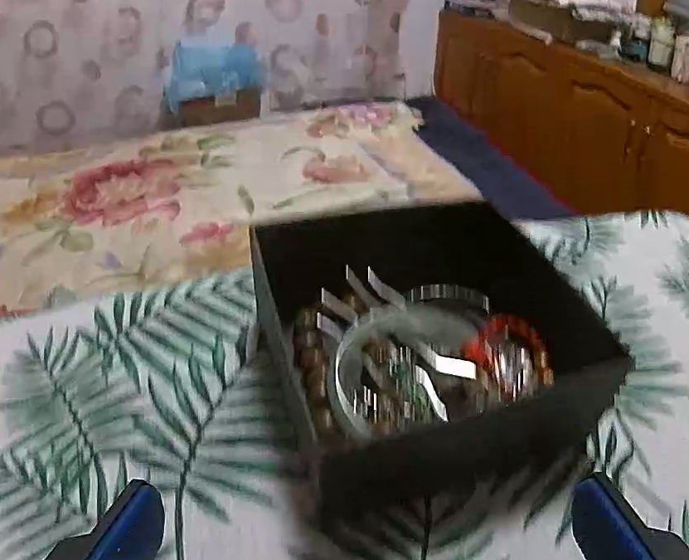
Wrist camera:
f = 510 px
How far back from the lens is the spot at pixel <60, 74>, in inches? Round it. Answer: 63
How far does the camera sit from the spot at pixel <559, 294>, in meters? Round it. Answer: 0.22
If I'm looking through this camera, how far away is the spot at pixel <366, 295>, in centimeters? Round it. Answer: 23
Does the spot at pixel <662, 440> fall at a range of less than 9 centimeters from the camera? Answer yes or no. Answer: no
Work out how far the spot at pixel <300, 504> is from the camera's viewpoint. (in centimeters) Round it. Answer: 18
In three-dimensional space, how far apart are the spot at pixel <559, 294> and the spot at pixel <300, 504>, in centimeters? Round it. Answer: 14
